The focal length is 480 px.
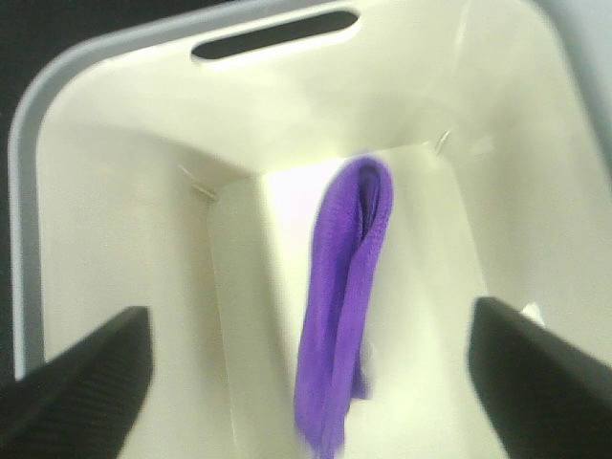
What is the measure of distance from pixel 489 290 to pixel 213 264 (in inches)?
8.63

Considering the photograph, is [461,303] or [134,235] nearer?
[134,235]

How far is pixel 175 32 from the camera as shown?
0.240 m

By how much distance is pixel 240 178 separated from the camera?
1.330ft

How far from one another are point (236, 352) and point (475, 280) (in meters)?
0.195

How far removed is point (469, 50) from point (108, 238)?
23.3 cm

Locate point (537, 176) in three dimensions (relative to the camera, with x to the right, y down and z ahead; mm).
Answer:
(133, -21, 277)

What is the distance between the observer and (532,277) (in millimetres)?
313

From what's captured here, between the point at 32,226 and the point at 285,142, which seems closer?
the point at 32,226

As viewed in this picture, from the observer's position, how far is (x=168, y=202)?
0.344 meters

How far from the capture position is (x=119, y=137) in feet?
0.930

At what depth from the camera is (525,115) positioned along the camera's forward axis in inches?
10.69

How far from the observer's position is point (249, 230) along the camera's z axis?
1.314 ft

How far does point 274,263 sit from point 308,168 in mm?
84

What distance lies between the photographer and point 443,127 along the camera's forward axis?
0.369 meters

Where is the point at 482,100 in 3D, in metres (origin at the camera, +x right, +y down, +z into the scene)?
(0.113, -0.072, 0.309)

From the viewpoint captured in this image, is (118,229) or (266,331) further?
(266,331)
